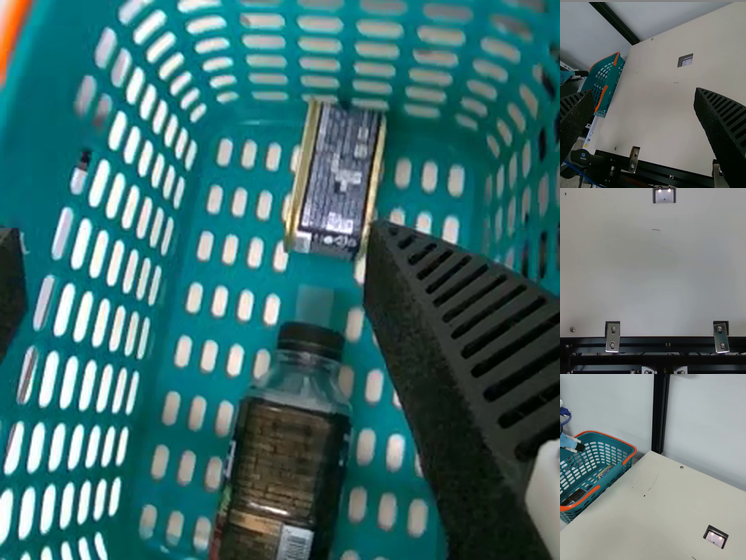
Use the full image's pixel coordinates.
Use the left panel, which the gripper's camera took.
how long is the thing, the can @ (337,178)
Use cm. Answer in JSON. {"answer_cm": 9.5}
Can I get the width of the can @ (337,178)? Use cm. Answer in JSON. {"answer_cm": 5.0}
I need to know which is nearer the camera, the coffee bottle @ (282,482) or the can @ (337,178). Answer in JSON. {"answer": "coffee bottle"}
